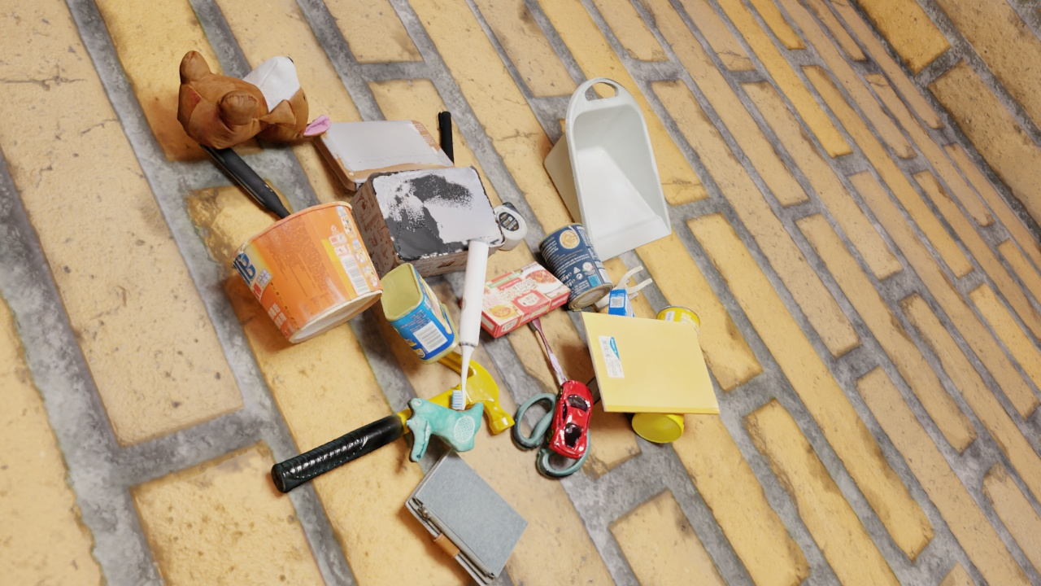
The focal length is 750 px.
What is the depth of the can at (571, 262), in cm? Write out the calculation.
Edges: (557, 229), (594, 304)
Actual span across the line of sight: about 12.4 cm
Apparent span = sqrt((594 - 557)^2 + (304 - 229)^2) = 84 px
Distance from the camera = focal length * actual span / apparent span = 750 * 12.4 / 84 = 110.7 cm
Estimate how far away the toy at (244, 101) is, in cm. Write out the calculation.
Edges: (177, 110), (329, 120)
Actual span across the line of sight: about 19.2 cm
Apparent span = sqrt((329 - 177)^2 + (120 - 110)^2) = 152 px
Distance from the camera = focal length * actual span / apparent span = 750 * 19.2 / 152 = 94.7 cm
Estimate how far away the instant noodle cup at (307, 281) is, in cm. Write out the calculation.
Edges: (236, 271), (350, 207)
Actual span across the line of sight: about 14.9 cm
Apparent span = sqrt((350 - 236)^2 + (271 - 207)^2) = 131 px
Distance from the camera = focal length * actual span / apparent span = 750 * 14.9 / 131 = 85.3 cm
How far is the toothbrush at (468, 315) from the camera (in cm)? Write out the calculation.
Edges: (478, 240), (460, 411)
Actual span across the line of sight: about 21.4 cm
Apparent span = sqrt((478 - 460)^2 + (411 - 240)^2) = 172 px
Distance from the camera = focal length * actual span / apparent span = 750 * 21.4 / 172 = 93.3 cm
